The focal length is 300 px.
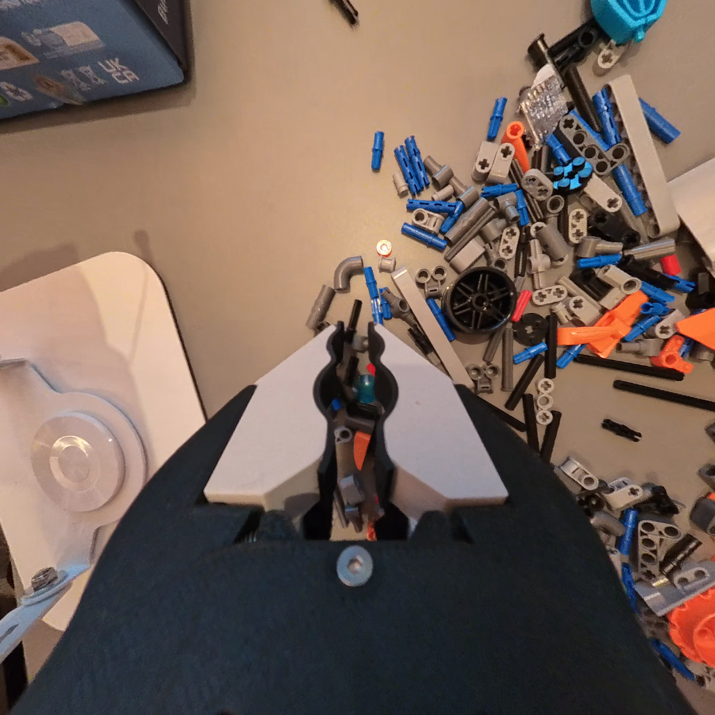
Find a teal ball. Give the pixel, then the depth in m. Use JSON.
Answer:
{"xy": [364, 387], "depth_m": 0.162}

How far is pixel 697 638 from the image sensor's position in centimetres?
14.2

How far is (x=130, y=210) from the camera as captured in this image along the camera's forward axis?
173 mm

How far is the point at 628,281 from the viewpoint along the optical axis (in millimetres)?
138

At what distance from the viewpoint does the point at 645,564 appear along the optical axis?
147 millimetres

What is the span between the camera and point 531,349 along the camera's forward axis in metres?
0.147

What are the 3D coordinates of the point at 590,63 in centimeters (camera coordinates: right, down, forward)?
(10.6, -13.3, 13.6)

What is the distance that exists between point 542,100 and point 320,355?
15.0cm

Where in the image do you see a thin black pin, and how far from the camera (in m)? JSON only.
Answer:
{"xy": [354, 313], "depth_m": 0.159}

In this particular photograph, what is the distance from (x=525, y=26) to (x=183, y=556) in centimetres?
23.3

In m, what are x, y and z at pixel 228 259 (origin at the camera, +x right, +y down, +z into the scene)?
(-0.073, -0.055, 0.169)

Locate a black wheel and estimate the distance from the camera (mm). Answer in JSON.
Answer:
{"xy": [479, 305], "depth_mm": 141}

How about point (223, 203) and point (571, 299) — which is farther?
point (223, 203)

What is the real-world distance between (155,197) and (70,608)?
27.4cm

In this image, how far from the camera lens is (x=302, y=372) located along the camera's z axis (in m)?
0.100

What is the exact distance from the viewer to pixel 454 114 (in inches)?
5.75

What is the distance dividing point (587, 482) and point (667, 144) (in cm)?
16.1

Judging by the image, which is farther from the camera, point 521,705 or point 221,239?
point 221,239

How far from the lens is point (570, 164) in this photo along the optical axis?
5.37 inches

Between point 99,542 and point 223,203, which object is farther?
point 99,542
